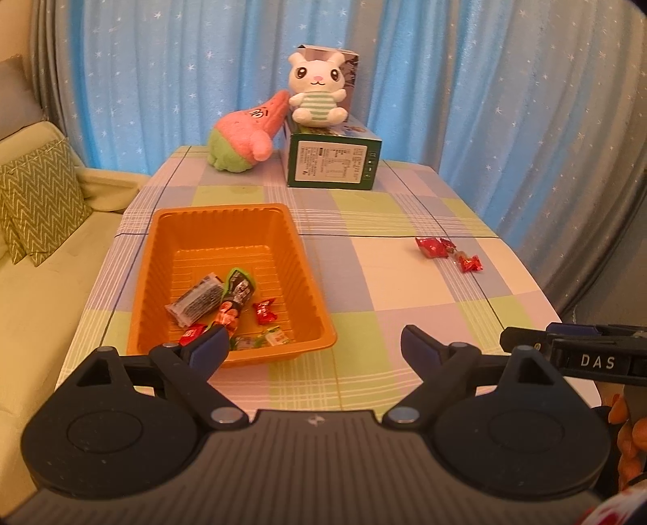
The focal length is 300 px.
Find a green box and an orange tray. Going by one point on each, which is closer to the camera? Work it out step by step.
Green box: pixel (340, 155), depth ≈ 63.7 cm
Orange tray: pixel (192, 243), depth ≈ 45.6 cm
Compare the depths: 45.6 < 63.7
Closer: orange tray
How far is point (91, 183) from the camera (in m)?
0.996
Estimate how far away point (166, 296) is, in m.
0.367
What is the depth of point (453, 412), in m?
0.057
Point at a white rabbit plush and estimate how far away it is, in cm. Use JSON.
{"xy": [315, 80], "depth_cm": 56.5}
